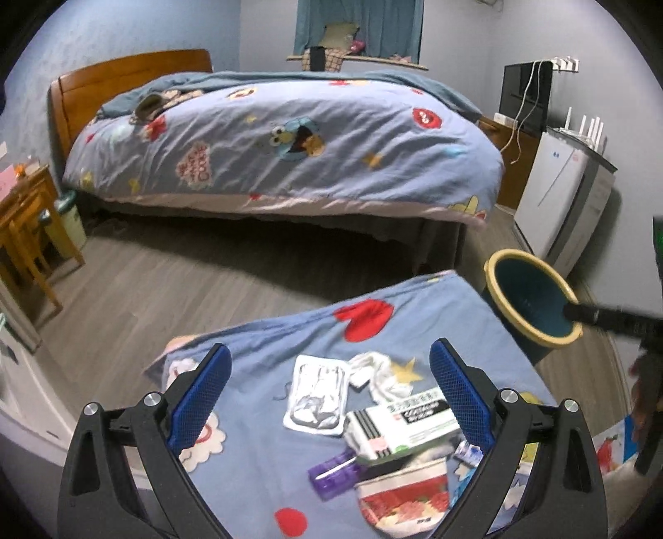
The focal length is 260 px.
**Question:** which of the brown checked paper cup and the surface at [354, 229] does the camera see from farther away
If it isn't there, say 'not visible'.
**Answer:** not visible

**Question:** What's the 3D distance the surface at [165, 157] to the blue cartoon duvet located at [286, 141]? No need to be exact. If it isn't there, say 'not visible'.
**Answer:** ~18 inches

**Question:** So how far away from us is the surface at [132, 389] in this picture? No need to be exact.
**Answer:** ~17 inches

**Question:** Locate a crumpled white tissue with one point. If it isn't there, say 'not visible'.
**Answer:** [378, 371]

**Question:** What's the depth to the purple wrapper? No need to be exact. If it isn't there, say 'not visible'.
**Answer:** ~8 inches

